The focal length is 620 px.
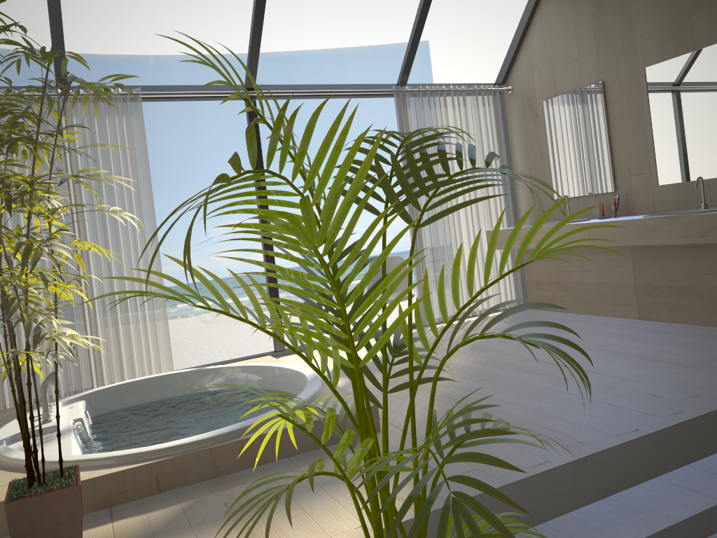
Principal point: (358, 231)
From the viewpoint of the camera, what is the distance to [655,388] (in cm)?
297

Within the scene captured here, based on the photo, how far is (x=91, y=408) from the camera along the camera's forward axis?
3627mm

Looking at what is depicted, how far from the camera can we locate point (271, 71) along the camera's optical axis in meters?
15.4

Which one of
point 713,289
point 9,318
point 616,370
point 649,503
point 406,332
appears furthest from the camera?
point 713,289

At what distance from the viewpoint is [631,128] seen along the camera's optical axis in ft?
15.3

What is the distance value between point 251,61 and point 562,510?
373 cm

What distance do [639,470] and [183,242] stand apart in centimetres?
1333

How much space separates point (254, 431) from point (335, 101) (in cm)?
1372

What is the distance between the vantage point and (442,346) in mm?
4527

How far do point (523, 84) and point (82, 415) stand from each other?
4.47 m

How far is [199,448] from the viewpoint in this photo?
248 cm

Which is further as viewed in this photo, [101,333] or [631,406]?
[101,333]

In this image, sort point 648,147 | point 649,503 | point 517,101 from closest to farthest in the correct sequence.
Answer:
point 649,503 → point 648,147 → point 517,101

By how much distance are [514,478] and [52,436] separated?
2073 millimetres

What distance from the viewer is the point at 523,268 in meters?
5.81

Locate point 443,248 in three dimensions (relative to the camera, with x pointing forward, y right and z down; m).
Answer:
(5.45, 0.75, 0.15)

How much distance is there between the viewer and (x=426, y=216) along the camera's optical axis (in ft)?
17.7

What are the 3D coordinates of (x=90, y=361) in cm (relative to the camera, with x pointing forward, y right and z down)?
(419, -181, 87)

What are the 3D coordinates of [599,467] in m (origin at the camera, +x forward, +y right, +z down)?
(2.29, 0.89, 0.87)

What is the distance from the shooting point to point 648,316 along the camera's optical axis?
180 inches

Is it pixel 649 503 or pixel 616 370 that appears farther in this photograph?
pixel 616 370

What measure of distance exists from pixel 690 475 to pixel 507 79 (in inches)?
166

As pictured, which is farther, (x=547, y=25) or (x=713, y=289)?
(x=547, y=25)
